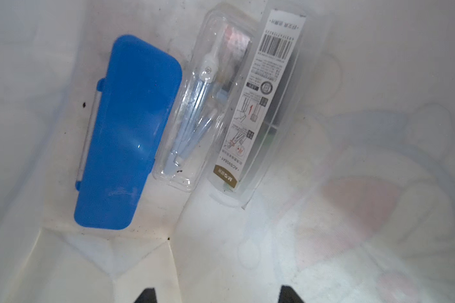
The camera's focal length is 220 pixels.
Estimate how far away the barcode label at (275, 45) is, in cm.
16.9
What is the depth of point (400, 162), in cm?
12.8
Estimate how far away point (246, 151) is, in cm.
18.5
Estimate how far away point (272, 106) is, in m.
0.17
